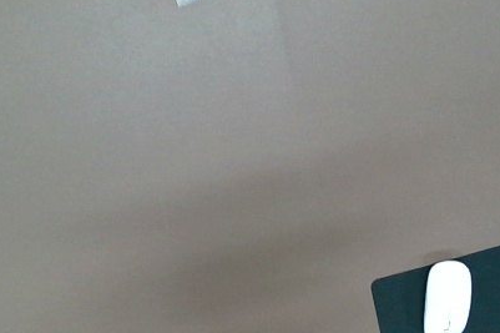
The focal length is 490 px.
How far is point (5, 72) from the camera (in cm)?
51.1
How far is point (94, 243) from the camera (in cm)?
57.8
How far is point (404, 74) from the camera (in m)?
0.545
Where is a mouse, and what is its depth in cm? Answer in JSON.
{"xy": [448, 302], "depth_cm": 62.3}
